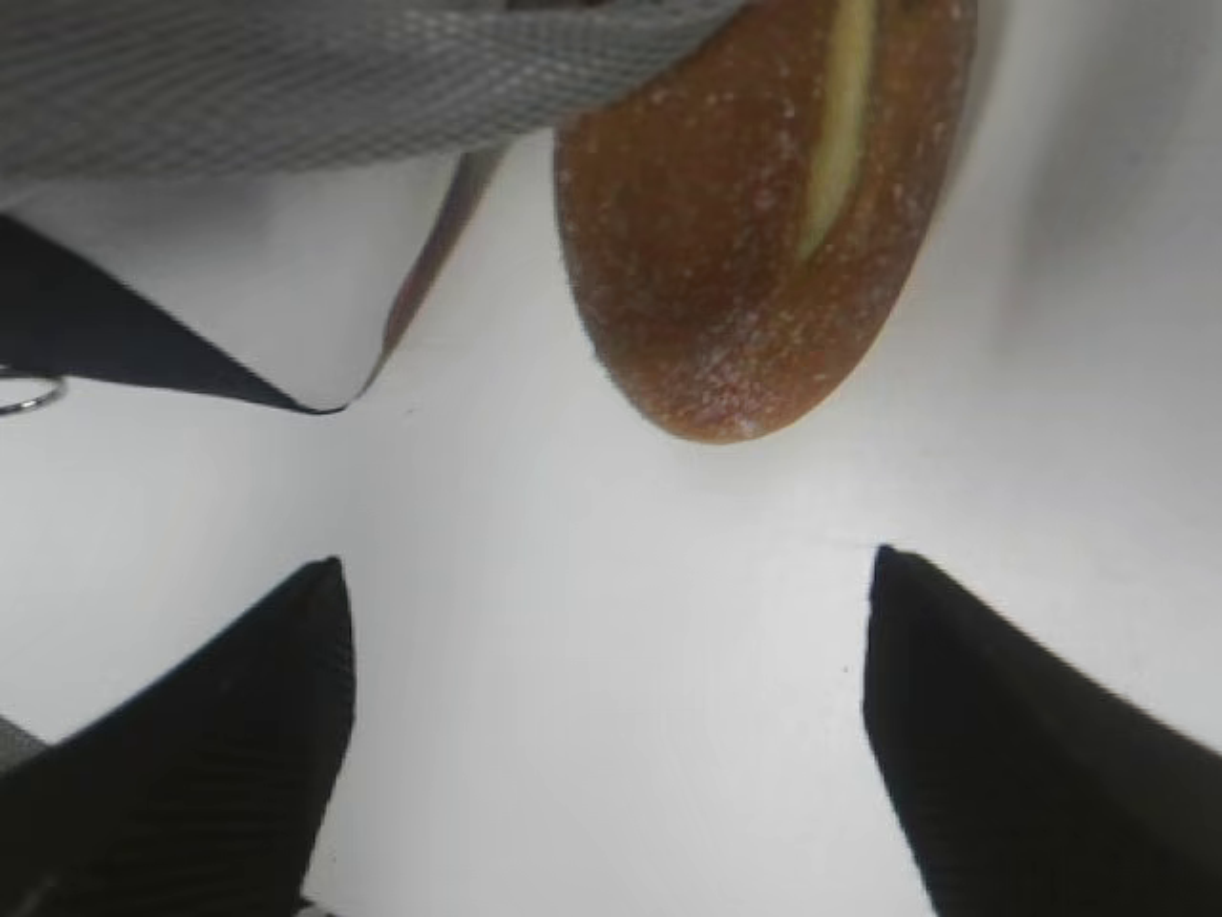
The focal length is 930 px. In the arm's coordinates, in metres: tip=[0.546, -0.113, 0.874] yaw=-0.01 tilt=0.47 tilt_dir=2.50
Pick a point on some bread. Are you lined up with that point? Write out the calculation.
Bread: pixel (764, 213)
Going straight down, the gripper lands at: (755, 478)
Error right in the image: about 0.013 m
Error up in the image: about 0.053 m
Image right, in the arm's axes = (cos(yaw), sin(yaw)) = (cos(-0.01), sin(-0.01)) = (1.000, -0.010)
Image up, in the arm's axes = (-sin(yaw), cos(yaw)) = (0.010, 1.000)
Move = error right * image right + error up * image up = 0.013 * (1.000, -0.010) + 0.053 * (0.010, 1.000) = (0.014, 0.053) m
New position = tip + move = (0.546, -0.113) + (0.014, 0.053) = (0.560, -0.060) m
Distance to move = sqrt(0.014^2 + 0.053^2) = 0.055 m
Lined up (within 0.02 m)? 0.055 >= 0.02, so no
